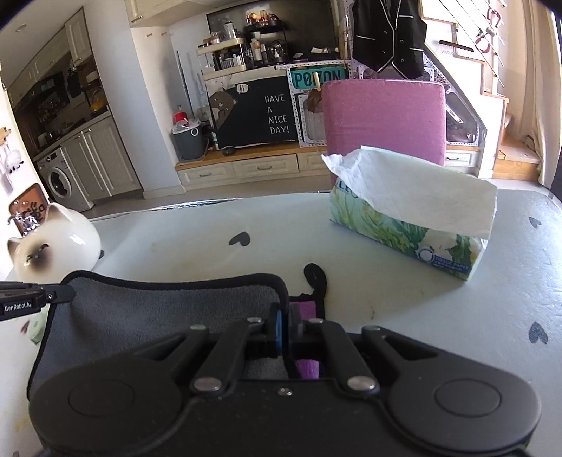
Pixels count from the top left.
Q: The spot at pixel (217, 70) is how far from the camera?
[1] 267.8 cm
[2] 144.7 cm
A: 2
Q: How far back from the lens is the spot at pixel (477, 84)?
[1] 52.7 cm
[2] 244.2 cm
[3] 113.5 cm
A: 3
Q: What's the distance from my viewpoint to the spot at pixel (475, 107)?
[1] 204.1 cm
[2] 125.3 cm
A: 2
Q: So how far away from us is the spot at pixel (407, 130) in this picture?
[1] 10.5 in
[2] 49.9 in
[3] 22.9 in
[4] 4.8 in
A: 2
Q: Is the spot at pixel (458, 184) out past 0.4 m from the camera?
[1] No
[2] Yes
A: 1
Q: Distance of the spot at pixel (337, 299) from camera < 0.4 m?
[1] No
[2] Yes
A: 2
